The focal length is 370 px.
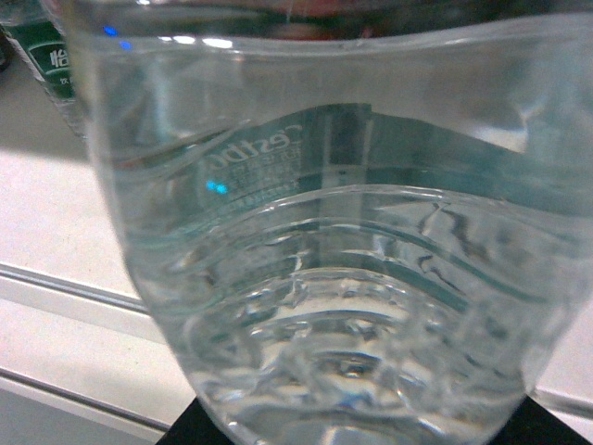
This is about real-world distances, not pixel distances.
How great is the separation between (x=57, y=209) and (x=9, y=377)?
13.21 inches

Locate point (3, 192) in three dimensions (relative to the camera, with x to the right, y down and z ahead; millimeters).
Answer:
(-255, -33, 313)

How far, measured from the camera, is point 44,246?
0.274 metres

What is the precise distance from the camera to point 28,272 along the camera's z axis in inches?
10.34

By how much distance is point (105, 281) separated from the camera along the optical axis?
0.825 feet

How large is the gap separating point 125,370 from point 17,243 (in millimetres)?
251

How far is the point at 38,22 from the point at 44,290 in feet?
0.581

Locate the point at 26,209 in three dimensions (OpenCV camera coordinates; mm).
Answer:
(-225, -18, 299)

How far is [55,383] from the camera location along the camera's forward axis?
46.6cm

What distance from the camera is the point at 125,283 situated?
249 mm

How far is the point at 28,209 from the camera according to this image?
0.299 m

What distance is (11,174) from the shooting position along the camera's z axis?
12.85 inches

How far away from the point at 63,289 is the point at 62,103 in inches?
5.47

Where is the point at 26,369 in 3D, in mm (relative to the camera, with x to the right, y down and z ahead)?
(-361, 181, 479)

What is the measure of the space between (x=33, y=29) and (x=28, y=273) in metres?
0.164

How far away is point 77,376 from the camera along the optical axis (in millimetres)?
466

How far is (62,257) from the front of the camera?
267 mm
